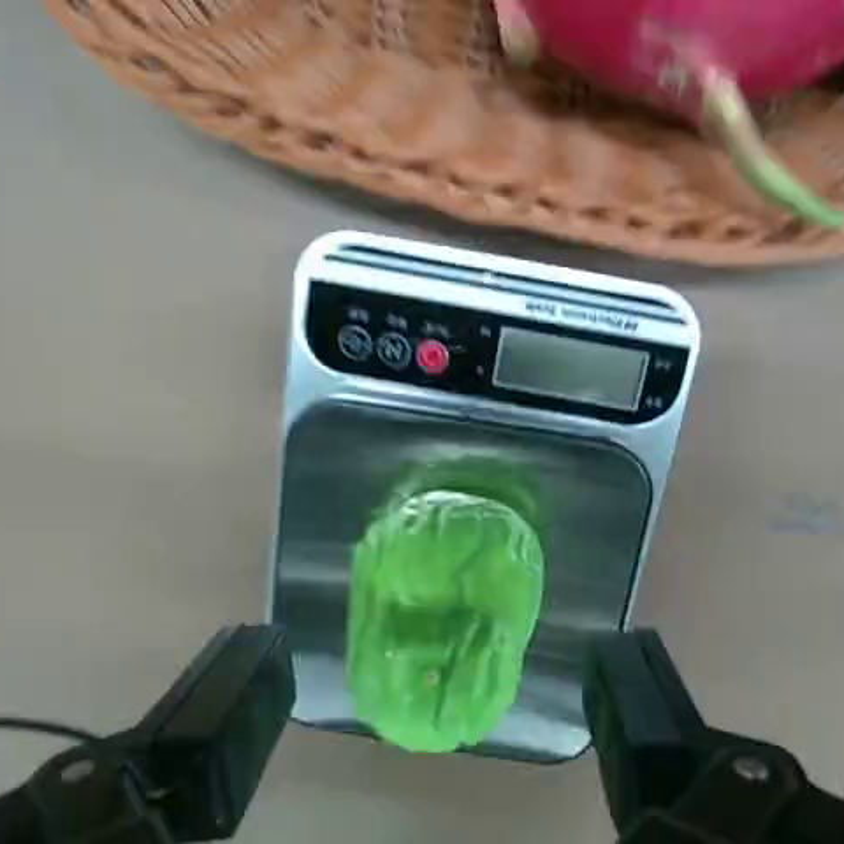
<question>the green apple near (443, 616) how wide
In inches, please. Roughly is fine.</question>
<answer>2</answer>
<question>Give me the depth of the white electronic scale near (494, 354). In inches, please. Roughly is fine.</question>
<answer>10</answer>
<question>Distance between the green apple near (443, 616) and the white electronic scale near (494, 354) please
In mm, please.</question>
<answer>99</answer>
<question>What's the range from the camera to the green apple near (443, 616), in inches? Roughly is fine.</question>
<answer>8</answer>
